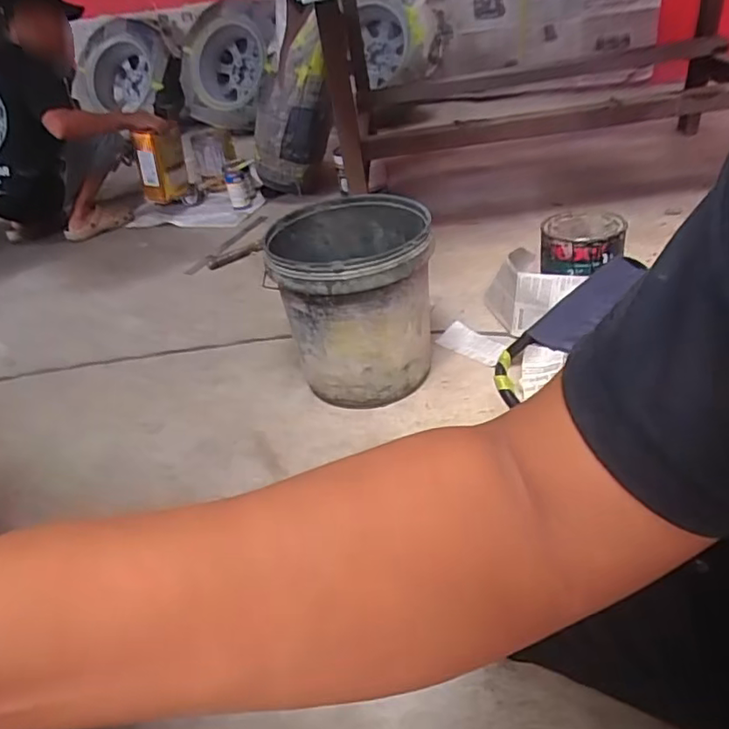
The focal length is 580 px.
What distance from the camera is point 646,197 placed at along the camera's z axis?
1734 millimetres

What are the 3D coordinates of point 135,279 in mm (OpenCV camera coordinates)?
(-674, -251, 1707)

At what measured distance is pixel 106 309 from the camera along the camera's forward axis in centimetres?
159.8

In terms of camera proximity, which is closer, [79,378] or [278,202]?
[79,378]

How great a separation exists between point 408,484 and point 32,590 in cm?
11.9

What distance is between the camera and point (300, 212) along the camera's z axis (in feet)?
3.72

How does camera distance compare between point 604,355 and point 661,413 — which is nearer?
point 661,413

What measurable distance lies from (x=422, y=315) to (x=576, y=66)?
4.755ft

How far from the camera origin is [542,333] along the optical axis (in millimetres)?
780

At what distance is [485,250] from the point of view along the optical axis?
5.328 feet

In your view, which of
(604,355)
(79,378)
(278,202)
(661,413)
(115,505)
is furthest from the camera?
(278,202)

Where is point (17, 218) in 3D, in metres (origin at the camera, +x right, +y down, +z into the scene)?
(-1.206, -0.508, 2.009)

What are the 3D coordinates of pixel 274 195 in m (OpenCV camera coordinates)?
(-0.334, -0.631, 2.160)

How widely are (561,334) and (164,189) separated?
5.549ft

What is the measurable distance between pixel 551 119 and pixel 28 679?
1.58 m

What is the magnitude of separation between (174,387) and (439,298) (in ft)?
2.14

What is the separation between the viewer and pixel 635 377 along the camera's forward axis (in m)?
0.20

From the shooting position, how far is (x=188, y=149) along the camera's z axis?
2.33 meters

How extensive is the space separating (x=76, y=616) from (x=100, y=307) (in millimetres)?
1621

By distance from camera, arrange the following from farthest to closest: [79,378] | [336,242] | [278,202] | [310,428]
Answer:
[278,202] > [79,378] > [336,242] > [310,428]

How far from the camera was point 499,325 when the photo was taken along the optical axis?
129.8cm

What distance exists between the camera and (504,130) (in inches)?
58.22

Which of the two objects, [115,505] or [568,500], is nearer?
[568,500]
